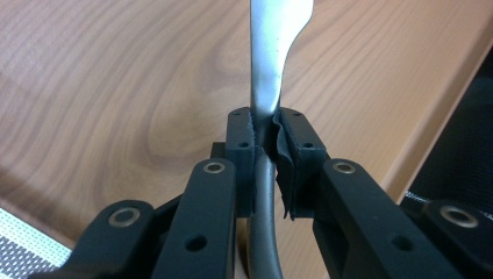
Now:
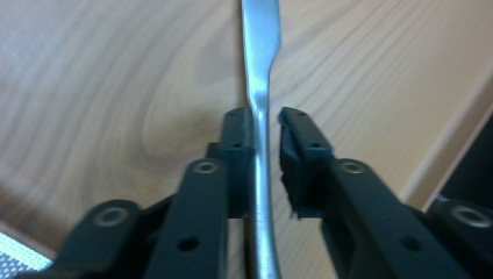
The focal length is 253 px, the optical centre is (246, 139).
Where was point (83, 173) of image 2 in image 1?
[95, 171]
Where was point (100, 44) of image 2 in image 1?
[113, 57]
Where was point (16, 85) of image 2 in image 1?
[39, 93]
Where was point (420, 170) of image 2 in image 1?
[393, 168]
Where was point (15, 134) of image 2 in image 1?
[36, 136]
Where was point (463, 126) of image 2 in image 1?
[428, 129]
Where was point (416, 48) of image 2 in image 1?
[386, 62]
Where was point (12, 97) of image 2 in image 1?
[34, 103]
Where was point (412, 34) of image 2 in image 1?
[381, 50]
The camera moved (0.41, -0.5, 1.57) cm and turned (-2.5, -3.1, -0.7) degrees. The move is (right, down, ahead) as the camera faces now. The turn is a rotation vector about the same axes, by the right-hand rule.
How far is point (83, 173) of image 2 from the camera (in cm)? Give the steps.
Match in image 1: (95, 171)
Lens distortion: small
Corrected for the turn = (95, 171) rotated by (2.5, 3.1, 0.7) degrees = (113, 157)
Disparity in x = 113 − 83 = 30 px
Pixels from centre = 113 − 246 = -133 px
Depth = (focal length × move right − pixels from centre × move ahead) ÷ disparity = (253 × 0.41 − (-133) × 1.57) ÷ 30 = (103.73 − (-208.81)) ÷ 30 = 312.54 ÷ 30 = 10.4 cm
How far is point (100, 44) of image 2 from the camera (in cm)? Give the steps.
Match in image 1: (113, 57)
Lens distortion: small
Corrected for the turn = (113, 57) rotated by (2.5, 3.1, 0.7) degrees = (129, 45)
Disparity in x = 129 − 100 = 29 px
Pixels from centre = 129 − 246 = -117 px
Depth = (focal length × move right − pixels from centre × move ahead) ÷ disparity = (253 × 0.41 − (-117) × 1.57) ÷ 29 = (103.73 − (-183.69)) ÷ 29 = 287.42 ÷ 29 = 9.9 cm
